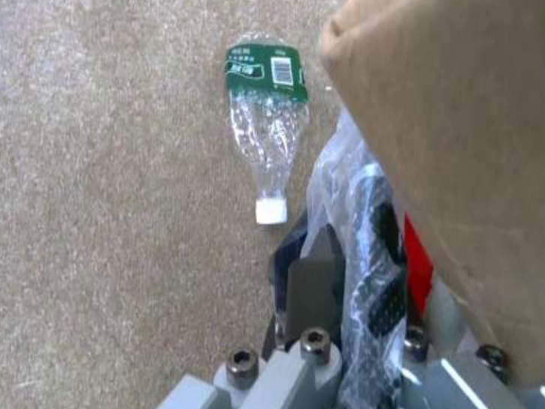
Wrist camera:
[request] narrower than 40 mm, the bottle @ (265, 73)?
[reply] No
[request] At what distance from the camera does the bottle @ (265, 73) appear (mm)?
[reply] 382 mm
